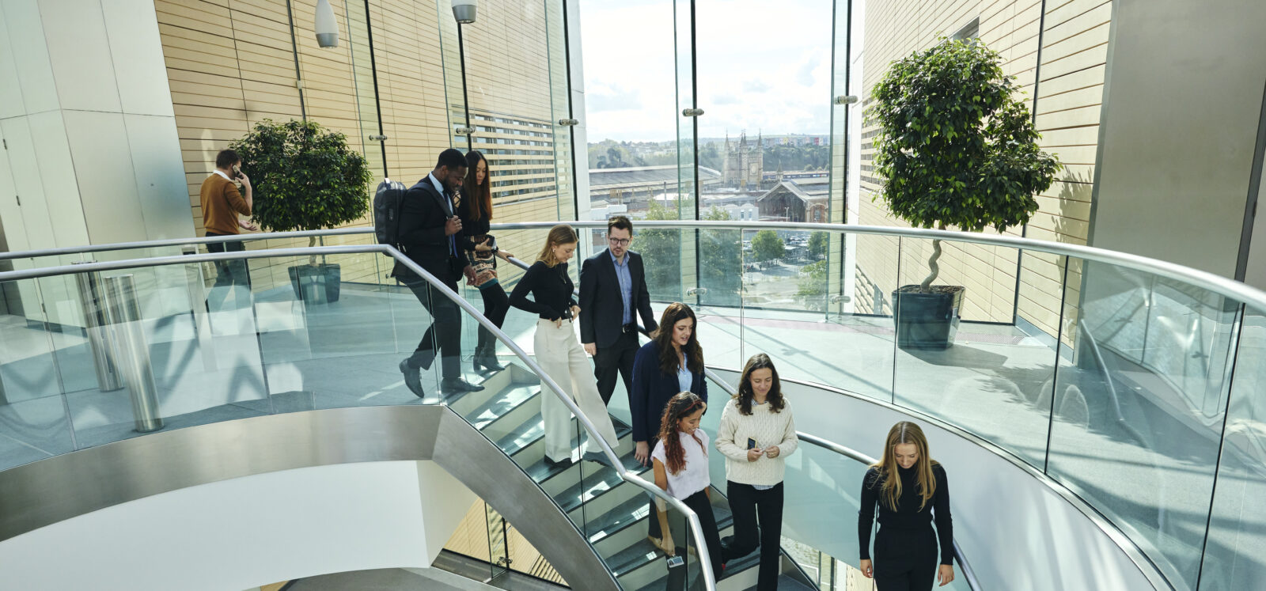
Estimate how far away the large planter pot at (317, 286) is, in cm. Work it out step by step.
Edge pixels: (291, 283), (340, 283)
Real size ≈ 34.1 cm
Apparent size = 340 − 291 = 49 px
Focal length ≈ 660 px
Depth = focal length × real size ÷ apparent size = 660 × 34.1 ÷ 49 = 459.3 cm
